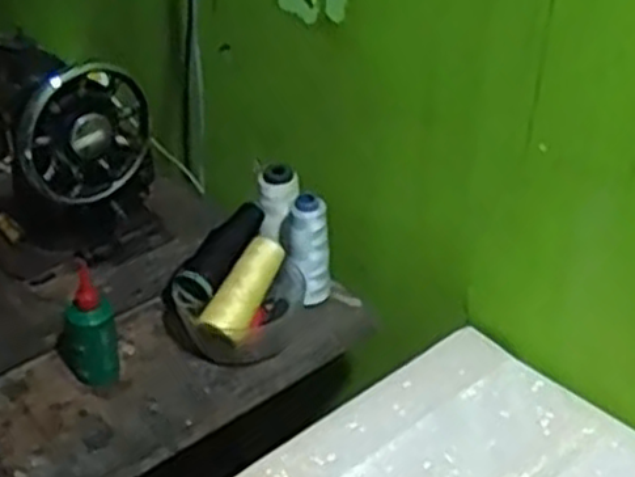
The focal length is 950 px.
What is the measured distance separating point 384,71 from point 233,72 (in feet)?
0.779

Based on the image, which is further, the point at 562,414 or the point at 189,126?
the point at 189,126

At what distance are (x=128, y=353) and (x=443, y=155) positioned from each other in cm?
34.4

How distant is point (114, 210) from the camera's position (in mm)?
952

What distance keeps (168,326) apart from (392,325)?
22.3 centimetres

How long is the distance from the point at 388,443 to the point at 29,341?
0.360 m

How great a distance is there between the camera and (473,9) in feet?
2.507

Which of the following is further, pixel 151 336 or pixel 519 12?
pixel 151 336

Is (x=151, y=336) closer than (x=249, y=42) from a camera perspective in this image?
Yes

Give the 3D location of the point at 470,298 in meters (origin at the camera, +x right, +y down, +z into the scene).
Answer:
(0.142, 0.056, 0.905)

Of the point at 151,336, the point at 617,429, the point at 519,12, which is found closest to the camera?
the point at 519,12

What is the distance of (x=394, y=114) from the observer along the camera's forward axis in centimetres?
89.9

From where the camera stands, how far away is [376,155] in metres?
0.935

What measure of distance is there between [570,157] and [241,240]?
310mm

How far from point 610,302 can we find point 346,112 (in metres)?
0.320

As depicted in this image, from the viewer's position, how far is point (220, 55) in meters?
1.059

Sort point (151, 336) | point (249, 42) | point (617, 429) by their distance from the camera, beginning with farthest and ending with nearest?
point (249, 42), point (151, 336), point (617, 429)

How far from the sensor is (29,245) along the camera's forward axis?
3.192 ft

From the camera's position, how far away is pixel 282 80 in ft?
3.375

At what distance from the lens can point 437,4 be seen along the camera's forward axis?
79.6cm

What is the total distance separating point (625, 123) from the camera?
711 mm

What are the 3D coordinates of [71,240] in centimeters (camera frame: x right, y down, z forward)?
(-25.0, 0.2, 95.5)

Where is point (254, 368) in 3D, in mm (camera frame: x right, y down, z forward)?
(-59, 122, 887)
